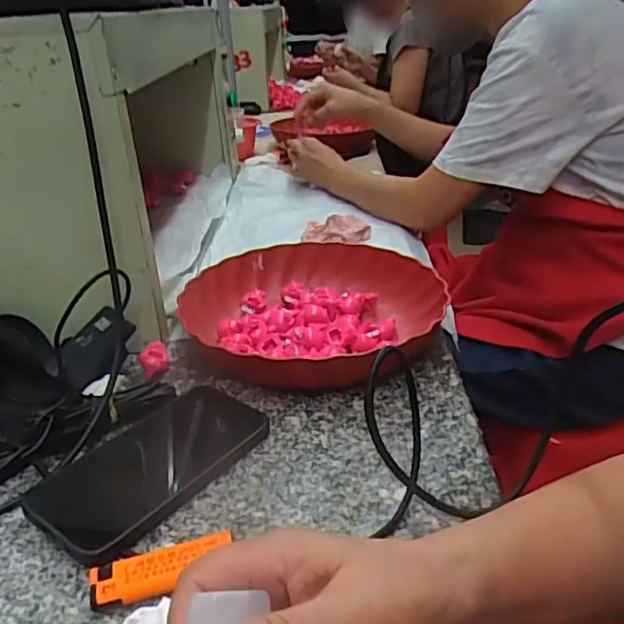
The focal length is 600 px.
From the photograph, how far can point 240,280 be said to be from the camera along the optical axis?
661 millimetres

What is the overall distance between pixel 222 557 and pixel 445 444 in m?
0.242

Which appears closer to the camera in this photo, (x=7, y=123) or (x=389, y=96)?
(x=7, y=123)

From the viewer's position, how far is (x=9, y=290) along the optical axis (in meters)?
0.540

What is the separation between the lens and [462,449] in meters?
0.435

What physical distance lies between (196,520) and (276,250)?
35.5 cm

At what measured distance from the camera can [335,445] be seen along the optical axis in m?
0.445

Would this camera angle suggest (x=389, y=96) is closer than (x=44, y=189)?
No

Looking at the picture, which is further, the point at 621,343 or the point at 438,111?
the point at 438,111

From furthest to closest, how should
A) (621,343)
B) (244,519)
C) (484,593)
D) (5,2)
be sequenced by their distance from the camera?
1. (621,343)
2. (5,2)
3. (244,519)
4. (484,593)

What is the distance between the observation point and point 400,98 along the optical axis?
188.5 centimetres

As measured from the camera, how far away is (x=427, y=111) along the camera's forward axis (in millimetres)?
1971

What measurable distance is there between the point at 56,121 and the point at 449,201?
492 millimetres

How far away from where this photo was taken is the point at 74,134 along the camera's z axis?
442 millimetres

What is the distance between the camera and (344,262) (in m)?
0.668

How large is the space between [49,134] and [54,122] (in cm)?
1.3

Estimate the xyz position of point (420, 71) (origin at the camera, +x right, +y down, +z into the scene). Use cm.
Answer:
(32.9, -72.5, 180.9)

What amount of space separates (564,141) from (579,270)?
164 mm

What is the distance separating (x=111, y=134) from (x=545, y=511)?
420 mm

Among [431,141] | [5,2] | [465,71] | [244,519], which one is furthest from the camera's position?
[465,71]

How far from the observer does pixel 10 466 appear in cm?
41.4

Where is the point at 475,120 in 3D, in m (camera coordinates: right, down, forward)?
(0.202, -0.236, 0.737)

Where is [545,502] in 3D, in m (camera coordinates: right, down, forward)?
(0.126, 0.103, 0.324)
